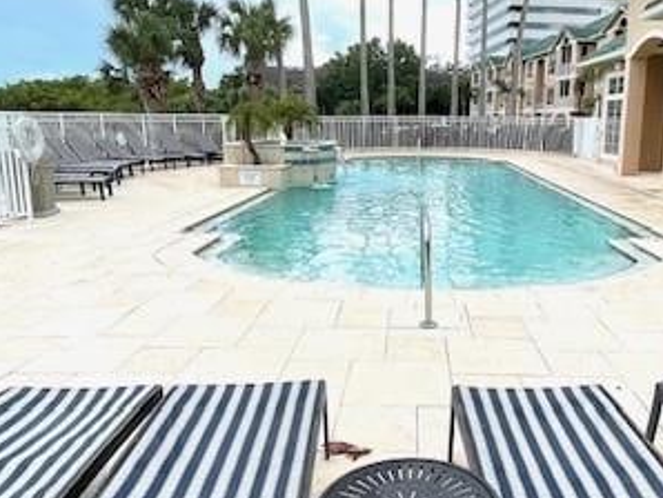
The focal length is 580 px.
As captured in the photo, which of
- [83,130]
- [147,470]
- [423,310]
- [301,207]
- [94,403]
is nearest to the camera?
[147,470]

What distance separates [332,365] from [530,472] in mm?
1859

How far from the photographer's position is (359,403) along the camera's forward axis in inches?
129

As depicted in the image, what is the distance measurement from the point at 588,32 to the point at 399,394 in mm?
34320

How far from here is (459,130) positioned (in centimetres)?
2403

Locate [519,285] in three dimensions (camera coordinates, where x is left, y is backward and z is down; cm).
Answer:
(-205, -602, 39)

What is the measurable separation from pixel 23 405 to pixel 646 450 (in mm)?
2638

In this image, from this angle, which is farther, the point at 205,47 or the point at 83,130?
the point at 205,47

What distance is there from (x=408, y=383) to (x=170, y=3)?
2469 cm

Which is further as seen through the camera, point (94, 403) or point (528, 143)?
point (528, 143)

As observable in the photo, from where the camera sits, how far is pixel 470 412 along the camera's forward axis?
2.51 metres

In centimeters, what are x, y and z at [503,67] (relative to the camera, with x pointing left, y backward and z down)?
(-1479, -4700, -1533)

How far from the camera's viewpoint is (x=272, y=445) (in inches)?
92.0

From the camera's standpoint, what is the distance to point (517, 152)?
877 inches

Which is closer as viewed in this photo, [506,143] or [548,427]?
[548,427]

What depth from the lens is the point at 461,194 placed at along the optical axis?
44.0 feet

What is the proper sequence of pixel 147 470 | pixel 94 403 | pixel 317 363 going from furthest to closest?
pixel 317 363 → pixel 94 403 → pixel 147 470

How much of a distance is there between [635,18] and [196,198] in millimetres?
10966

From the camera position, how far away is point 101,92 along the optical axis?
114 feet

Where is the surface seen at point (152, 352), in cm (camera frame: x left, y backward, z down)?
(115, -416, 68)

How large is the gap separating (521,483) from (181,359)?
258 cm

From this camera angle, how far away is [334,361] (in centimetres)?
384

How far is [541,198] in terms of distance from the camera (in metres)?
12.0
